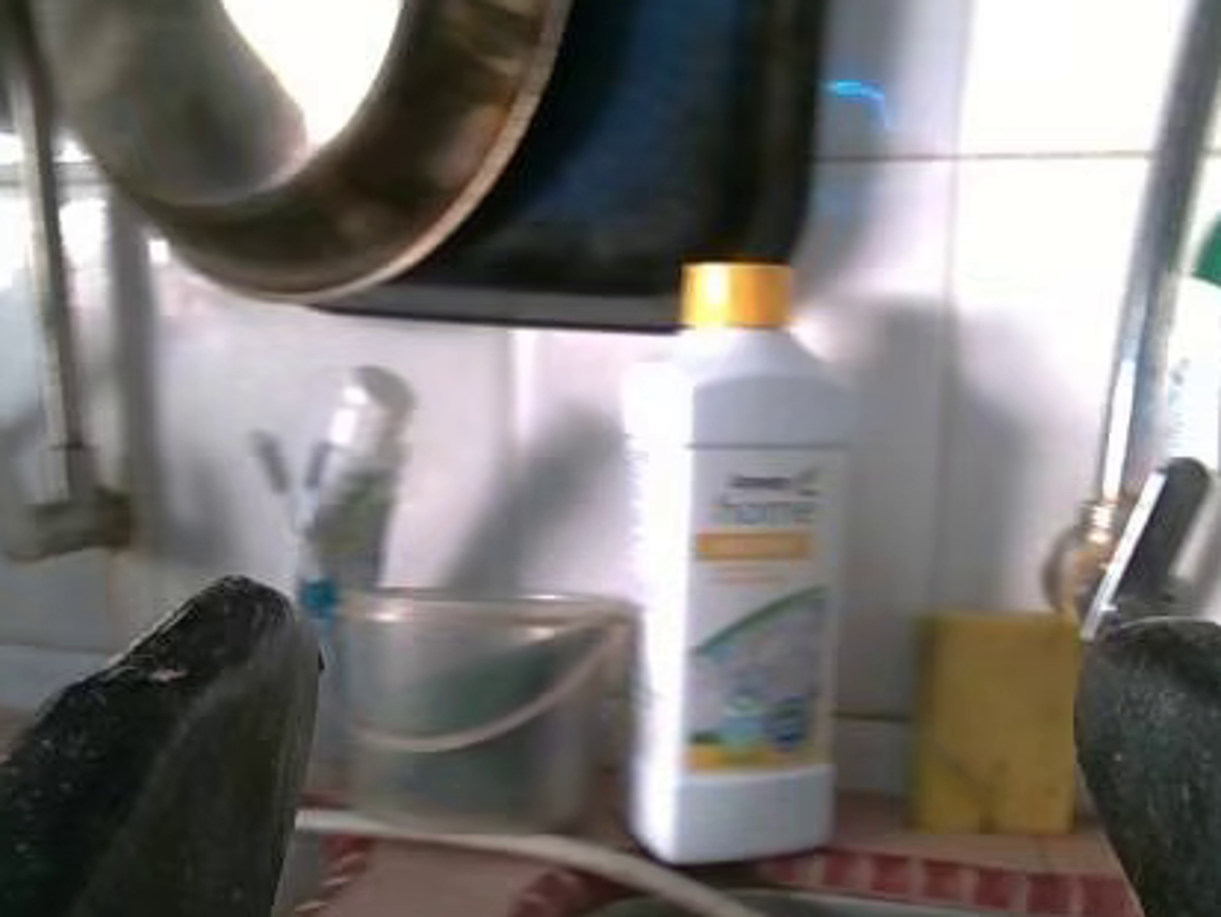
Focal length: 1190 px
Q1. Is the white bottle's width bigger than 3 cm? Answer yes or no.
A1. yes

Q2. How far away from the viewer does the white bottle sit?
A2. 41.9 cm

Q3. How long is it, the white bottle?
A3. 22.1 cm

